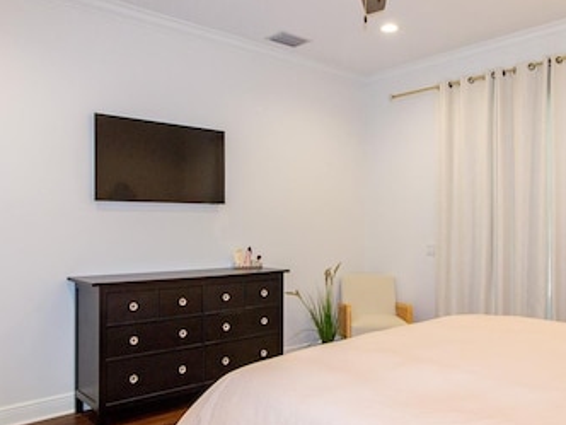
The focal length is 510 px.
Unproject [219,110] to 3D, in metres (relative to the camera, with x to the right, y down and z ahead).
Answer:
(-0.52, -0.84, 4.27)

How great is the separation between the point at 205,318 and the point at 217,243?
2.60 ft

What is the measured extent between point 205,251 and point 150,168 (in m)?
0.81

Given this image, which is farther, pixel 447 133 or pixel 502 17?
pixel 447 133

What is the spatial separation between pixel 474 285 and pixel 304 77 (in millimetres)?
2444

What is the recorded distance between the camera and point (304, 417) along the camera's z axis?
4.82 feet

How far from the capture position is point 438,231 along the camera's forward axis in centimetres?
456

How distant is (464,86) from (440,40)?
1.51 feet

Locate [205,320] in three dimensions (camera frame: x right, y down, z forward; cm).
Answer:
(-54, 76, 361)

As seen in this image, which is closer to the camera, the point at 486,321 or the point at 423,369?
the point at 423,369

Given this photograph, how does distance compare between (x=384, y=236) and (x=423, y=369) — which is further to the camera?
(x=384, y=236)

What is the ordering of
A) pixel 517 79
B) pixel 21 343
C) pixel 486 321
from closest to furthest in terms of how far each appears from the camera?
pixel 486 321 → pixel 21 343 → pixel 517 79

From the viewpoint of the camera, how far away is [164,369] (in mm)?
3384

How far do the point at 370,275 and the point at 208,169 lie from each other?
1907 mm

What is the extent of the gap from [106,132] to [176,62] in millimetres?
834

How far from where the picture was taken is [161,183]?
386 centimetres

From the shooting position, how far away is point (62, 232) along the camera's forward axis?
346cm

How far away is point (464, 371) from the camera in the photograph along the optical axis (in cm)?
180

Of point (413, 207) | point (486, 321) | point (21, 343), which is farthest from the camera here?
point (413, 207)

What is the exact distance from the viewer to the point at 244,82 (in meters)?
4.43

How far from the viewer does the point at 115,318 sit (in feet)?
10.4

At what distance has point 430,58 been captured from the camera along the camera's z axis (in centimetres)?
477

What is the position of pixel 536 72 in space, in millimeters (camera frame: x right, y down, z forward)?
(2020, -1112, 4070)
